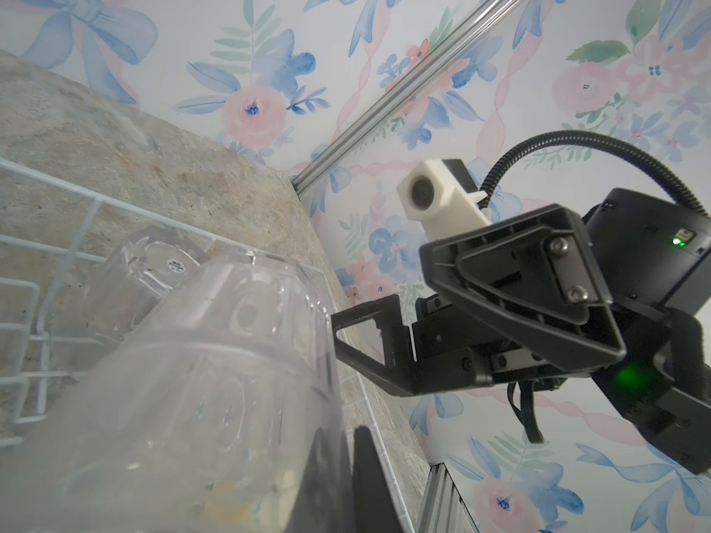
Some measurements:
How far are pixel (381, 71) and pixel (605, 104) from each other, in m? 0.417 m
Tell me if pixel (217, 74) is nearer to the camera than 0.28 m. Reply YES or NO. NO
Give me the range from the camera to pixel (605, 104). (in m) 0.570 m
